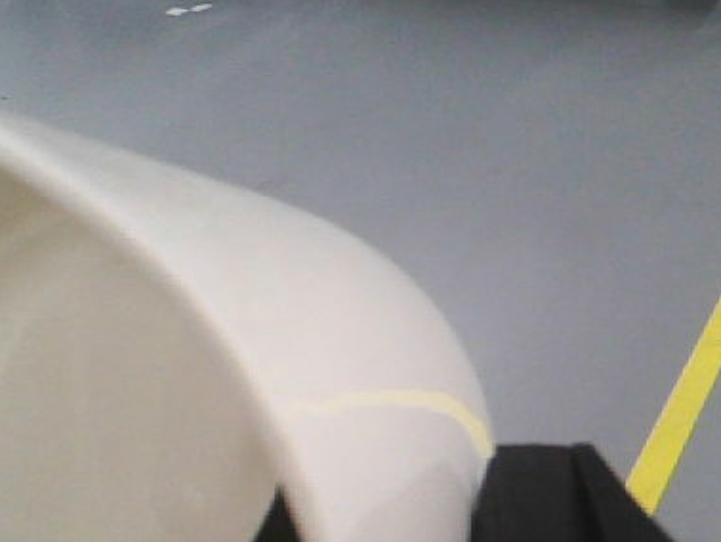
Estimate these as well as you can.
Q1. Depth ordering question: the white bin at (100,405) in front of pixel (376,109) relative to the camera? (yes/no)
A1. yes

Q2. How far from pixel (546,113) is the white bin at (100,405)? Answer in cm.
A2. 219.9 centimetres

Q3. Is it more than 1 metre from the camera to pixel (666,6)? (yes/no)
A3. yes

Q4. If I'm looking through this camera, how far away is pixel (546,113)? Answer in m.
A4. 2.263 metres

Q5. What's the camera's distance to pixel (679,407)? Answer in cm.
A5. 148.4 centimetres

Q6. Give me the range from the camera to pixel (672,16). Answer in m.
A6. 2.616 metres

